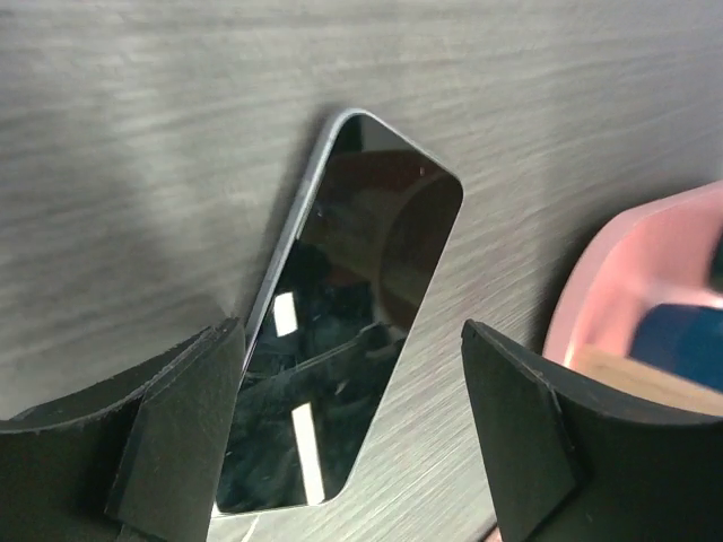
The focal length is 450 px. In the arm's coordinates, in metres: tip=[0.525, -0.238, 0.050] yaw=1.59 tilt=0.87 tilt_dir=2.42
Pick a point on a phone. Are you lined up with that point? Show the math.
Phone: pixel (377, 203)
Where the gripper would land if lowered vertically: (314, 309)
Error right in the image ≈ 0.029 m
Error up in the image ≈ 0.037 m
Image right, in the arm's axes = (cos(yaw), sin(yaw)) = (cos(1.59), sin(1.59)) = (-0.019, 1.000)
Image up, in the arm's axes = (-sin(yaw), cos(yaw)) = (-1.000, -0.019)
Move = error right · image right + error up · image up = 0.029 · (-0.019, 1.000) + 0.037 · (-1.000, -0.019) = (-0.038, 0.028) m
New position = tip + move = (0.525, -0.238) + (-0.038, 0.028) = (0.487, -0.210) m
Distance to move = √((-0.038)² + 0.028²) = 0.047 m
Lined up (within 0.02 m)? 0.047 ≥ 0.02, so no
